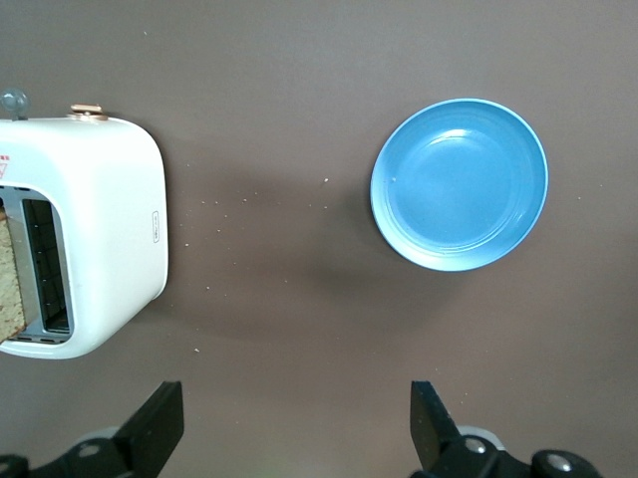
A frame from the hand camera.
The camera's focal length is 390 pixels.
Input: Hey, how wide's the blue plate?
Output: About 198mm
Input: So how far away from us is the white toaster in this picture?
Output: About 345mm
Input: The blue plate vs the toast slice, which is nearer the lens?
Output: The toast slice
